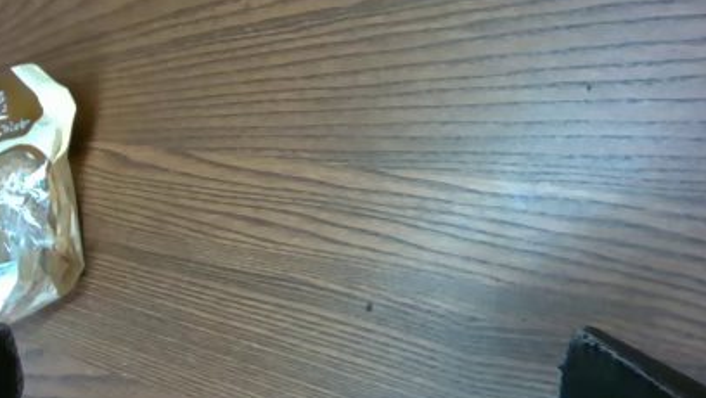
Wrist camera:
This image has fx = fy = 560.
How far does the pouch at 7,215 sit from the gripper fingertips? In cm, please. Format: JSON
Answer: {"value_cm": 34.9}
